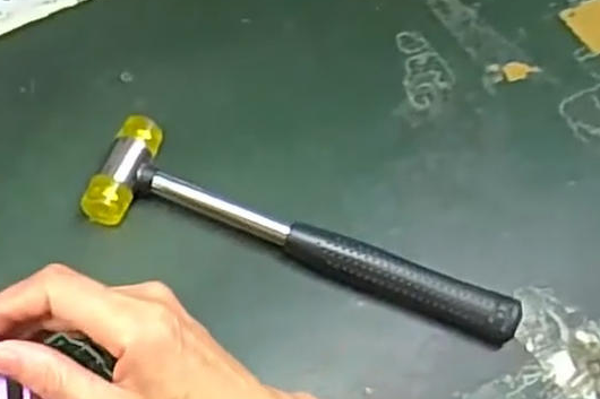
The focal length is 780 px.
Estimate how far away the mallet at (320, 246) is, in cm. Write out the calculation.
Edge pixels: (108, 151), (501, 347)
Actual span ≈ 24.2 cm
Span in the image = sqrt((501 - 108)^2 + (347 - 151)^2) = 439 px
Distance = focal length * actual span / span in the image = 780 * 24.2 / 439 = 43.0 cm
